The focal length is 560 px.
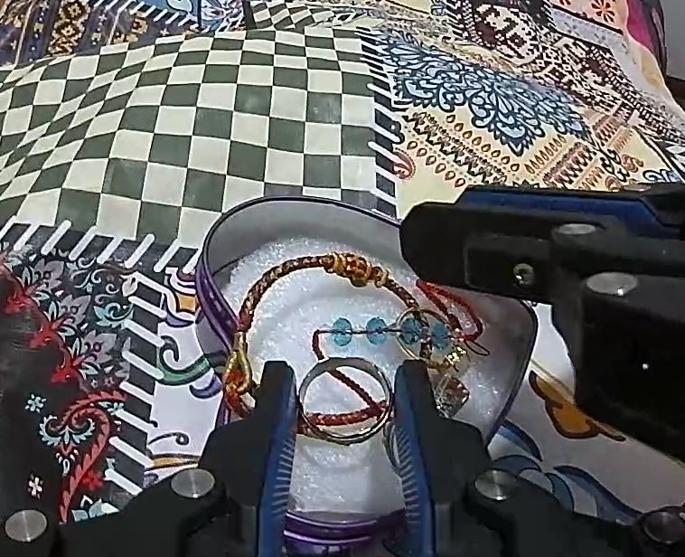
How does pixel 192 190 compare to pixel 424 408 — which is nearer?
pixel 424 408

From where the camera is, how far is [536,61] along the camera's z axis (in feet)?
1.685

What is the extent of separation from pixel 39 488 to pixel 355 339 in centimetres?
10.4

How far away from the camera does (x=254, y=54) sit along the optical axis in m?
0.231

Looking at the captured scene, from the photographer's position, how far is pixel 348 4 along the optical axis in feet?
1.516

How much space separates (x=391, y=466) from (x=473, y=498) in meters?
0.056

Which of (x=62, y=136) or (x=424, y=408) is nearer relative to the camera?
(x=424, y=408)

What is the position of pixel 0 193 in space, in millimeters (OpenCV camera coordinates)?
(-129, -30, 180)

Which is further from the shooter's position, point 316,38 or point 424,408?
point 316,38

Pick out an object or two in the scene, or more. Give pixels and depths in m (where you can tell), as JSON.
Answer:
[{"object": "purple-rimmed jewelry tin", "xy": [220, 252], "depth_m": 0.151}, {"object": "patchwork bedspread", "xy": [128, 145], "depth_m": 0.189}, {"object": "silver-and-gold bangle", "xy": [343, 402]}, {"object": "braided bracelet", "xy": [286, 279]}]

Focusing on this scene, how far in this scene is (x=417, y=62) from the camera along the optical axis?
0.258m

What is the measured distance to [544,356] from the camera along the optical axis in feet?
0.642

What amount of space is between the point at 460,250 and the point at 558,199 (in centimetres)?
2.5

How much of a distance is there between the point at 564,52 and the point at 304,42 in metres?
0.408

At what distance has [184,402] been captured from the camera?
6.18 inches

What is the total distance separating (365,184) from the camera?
0.214 meters

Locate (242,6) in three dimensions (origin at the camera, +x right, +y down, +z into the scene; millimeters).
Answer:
(-86, -230, 428)

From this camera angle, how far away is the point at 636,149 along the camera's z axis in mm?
272
